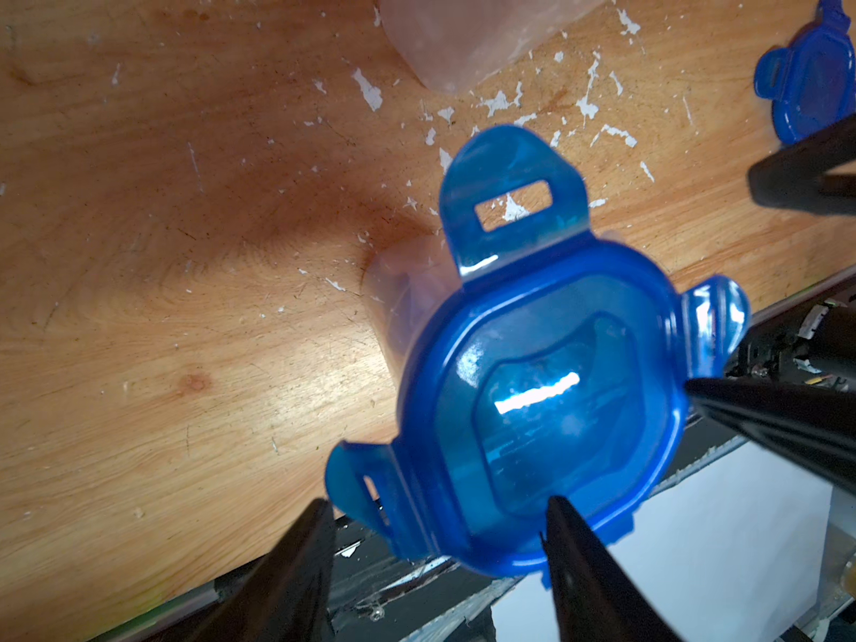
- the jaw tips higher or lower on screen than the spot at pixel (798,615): Higher.
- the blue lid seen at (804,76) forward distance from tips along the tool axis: 10.6 in.
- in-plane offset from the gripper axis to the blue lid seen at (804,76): Right 11.4 in and up 4.5 in.
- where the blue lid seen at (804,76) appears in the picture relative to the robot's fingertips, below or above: Above.
